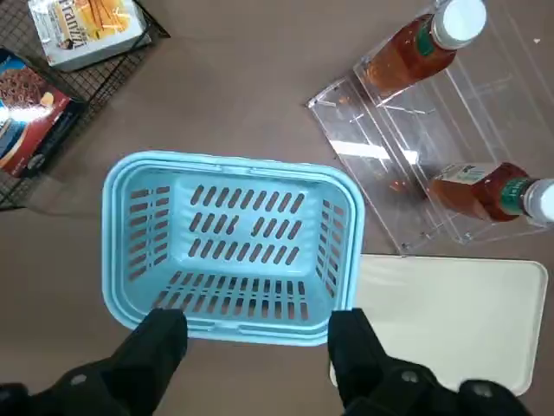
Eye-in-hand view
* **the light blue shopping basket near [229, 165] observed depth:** 40 cm
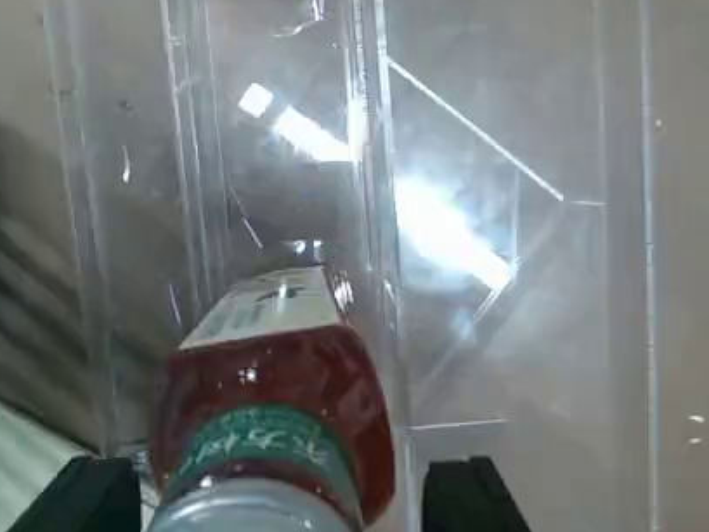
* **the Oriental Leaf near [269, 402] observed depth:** 15 cm
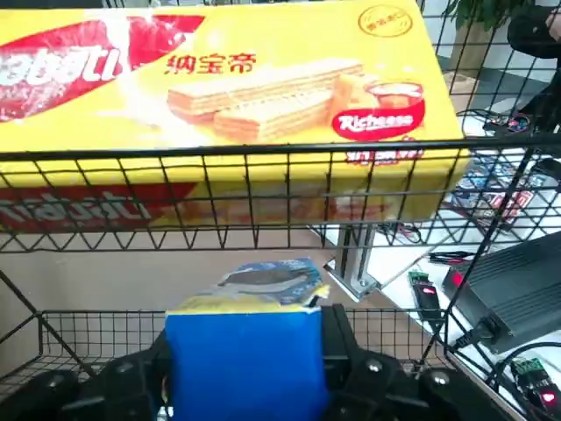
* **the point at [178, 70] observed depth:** 13 cm
